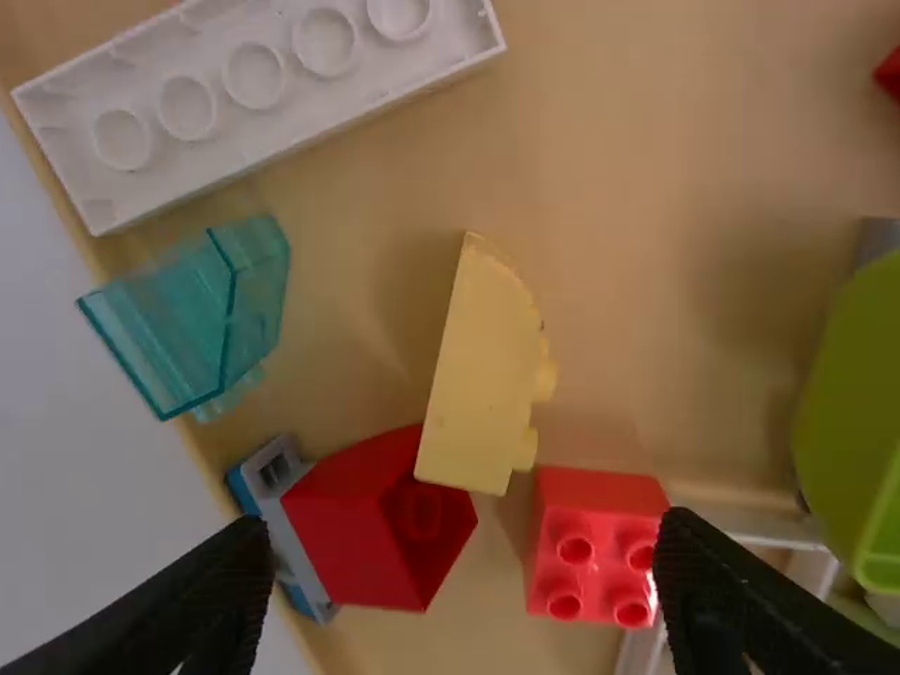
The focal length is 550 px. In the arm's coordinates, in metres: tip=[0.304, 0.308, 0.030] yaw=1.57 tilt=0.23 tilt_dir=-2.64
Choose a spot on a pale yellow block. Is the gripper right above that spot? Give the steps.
Pale yellow block: at (495, 366)
Going straight down, the gripper lands at: (475, 482)
Gap right in the image ~ 0.004 m
Gap up in the image ~ 0.026 m
Image right, in the arm's axes = (cos(yaw), sin(yaw)) = (cos(1.57), sin(1.57)) = (0.001, 1.000)
Image up, in the arm's axes = (-sin(yaw), cos(yaw)) = (-1.000, 0.001)
Move = gap right * image right + gap up * image up = 0.004 * (0.001, 1.000) + 0.026 * (-1.000, 0.001) = (-0.026, 0.004) m
New position = tip + move = (0.304, 0.308) + (-0.026, 0.004) = (0.278, 0.312) m
Distance to move = sqrt((-0.026)**2 + 0.004**2) = 0.026 m
Lined up (within 0.02 m)? 0.026 >= 0.02, so no
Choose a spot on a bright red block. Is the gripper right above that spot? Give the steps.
Bright red block: at (383, 535)
Going straight down, the gripper lands at: (475, 482)
Gap right in the image ~ -0.022 m
Gap up in the image ~ -0.016 m
Image right, in the arm's axes = (cos(yaw), sin(yaw)) = (cos(1.57), sin(1.57)) = (0.001, 1.000)
Image up, in the arm's axes = (-sin(yaw), cos(yaw)) = (-1.000, 0.001)
Move = gap right * image right + gap up * image up = -0.022 * (0.001, 1.000) + (-0.016) * (-1.000, 0.001) = (0.016, -0.022) m
New position = tip + move = (0.304, 0.308) + (0.016, -0.022) = (0.320, 0.286) m
Distance to move = sqrt(0.016**2 + (-0.022)**2) = 0.027 m
Lined up (within 0.02 m)? 0.027 >= 0.02, so no
